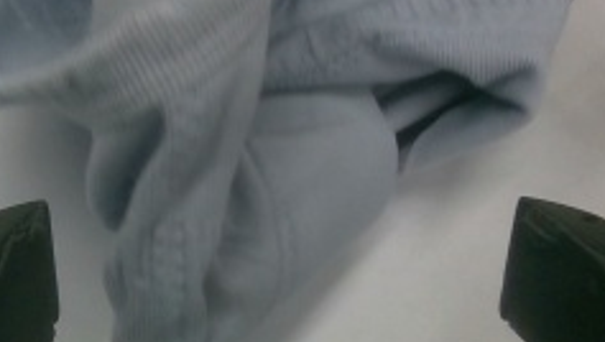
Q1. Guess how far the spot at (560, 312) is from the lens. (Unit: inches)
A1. 3.3

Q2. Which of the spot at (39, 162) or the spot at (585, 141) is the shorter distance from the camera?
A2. spot at (39, 162)

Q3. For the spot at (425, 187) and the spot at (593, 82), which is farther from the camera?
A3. spot at (593, 82)

